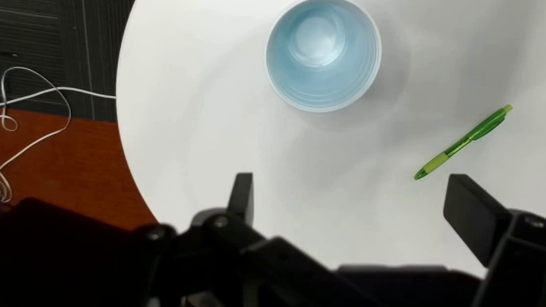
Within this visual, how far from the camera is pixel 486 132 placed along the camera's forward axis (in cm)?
42.6

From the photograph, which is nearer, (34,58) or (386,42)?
(386,42)

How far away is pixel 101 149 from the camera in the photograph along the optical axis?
1291mm

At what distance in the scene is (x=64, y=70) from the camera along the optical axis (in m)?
1.18

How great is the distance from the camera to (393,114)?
0.43 metres

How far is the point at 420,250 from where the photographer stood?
50.8cm

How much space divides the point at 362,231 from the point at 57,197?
130.0cm

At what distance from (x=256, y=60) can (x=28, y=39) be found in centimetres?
108.4

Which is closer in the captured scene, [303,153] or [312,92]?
[312,92]

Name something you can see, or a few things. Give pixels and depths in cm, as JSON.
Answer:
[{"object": "table", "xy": [382, 185], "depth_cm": 47.0}]

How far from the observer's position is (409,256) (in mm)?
514

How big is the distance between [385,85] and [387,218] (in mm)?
187

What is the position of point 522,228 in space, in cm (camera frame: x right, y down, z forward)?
(7.7, 2.3, 11.0)

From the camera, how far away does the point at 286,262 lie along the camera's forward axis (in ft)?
0.29

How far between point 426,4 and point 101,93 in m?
1.11

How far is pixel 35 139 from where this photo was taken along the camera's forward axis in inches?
51.02

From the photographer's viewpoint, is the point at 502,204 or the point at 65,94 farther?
the point at 65,94

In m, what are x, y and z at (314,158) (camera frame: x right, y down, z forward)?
(0.054, 0.006, 0.461)
